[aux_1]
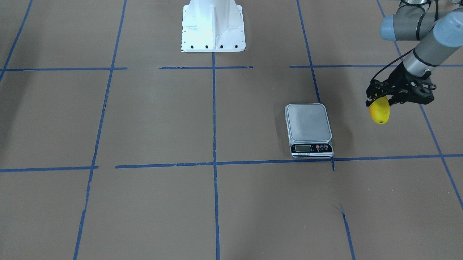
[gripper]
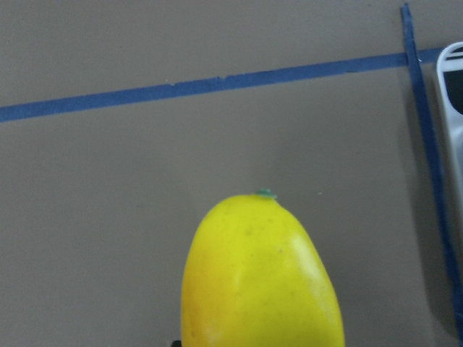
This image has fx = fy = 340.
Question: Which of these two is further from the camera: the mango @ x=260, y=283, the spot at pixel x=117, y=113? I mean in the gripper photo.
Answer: the spot at pixel x=117, y=113

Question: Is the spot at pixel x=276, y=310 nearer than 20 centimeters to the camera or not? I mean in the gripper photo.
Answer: yes

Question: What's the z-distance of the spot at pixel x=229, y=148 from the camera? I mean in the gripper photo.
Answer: approximately 22.2 centimeters

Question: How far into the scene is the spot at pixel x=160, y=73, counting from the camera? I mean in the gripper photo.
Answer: approximately 22.4 centimeters

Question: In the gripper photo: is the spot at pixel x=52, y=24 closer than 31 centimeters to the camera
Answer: yes

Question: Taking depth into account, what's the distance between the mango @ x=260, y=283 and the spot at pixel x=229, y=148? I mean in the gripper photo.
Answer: approximately 10.9 centimeters

